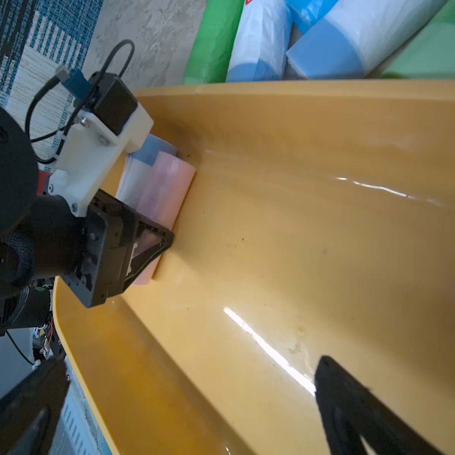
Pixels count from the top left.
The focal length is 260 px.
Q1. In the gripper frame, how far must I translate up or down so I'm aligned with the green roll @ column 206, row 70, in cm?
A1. Up 10.4 centimeters.

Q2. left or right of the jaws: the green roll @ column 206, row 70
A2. Right.

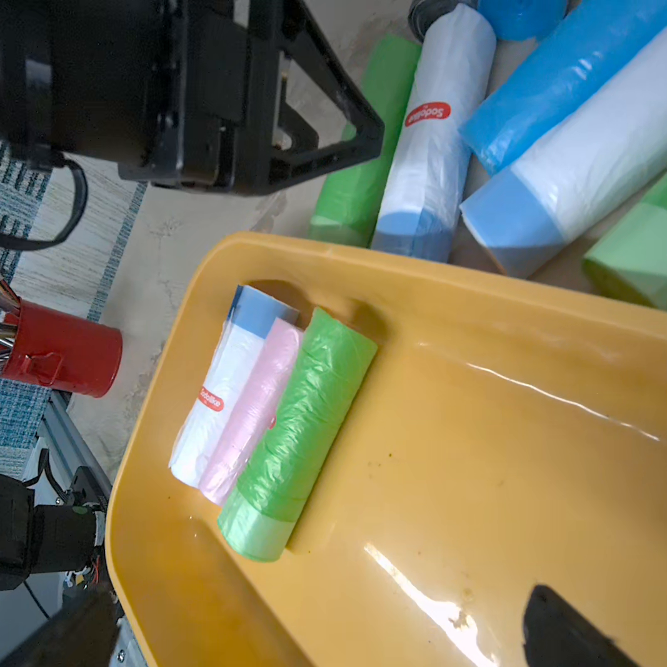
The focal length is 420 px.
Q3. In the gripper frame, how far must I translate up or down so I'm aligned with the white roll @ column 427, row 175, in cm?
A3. Up 7.5 centimeters.

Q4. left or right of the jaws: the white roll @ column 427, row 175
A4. Right.

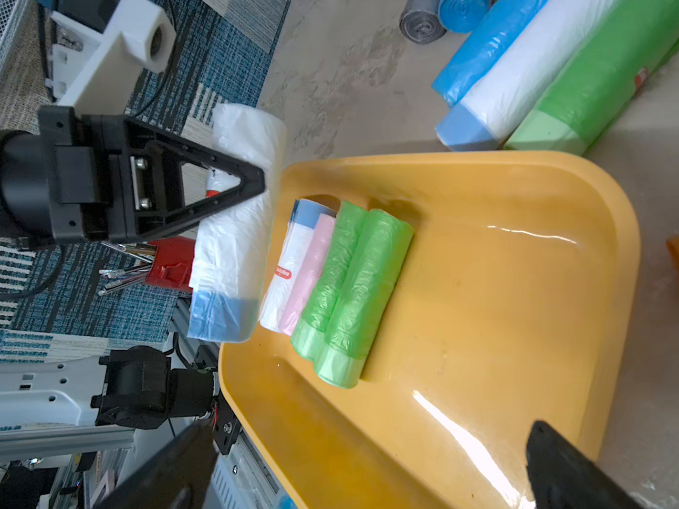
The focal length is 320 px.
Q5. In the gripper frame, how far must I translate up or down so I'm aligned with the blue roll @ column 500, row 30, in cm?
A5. Up 12.4 centimeters.

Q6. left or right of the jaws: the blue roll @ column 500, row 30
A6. Right.

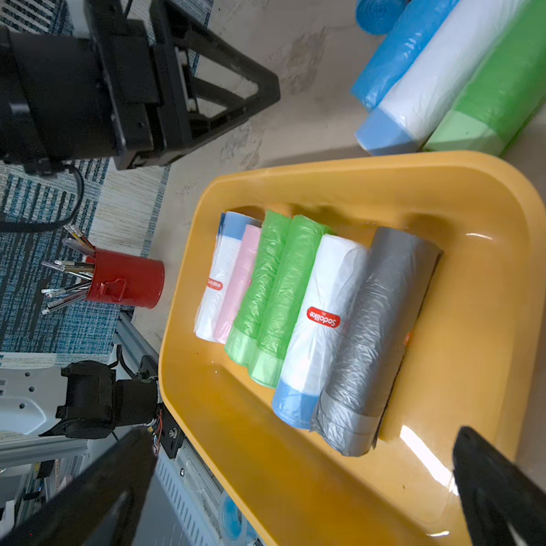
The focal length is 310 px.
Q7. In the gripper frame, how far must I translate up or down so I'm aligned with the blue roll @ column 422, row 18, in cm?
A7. Up 14.4 centimeters.

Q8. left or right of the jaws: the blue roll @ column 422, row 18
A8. Right.

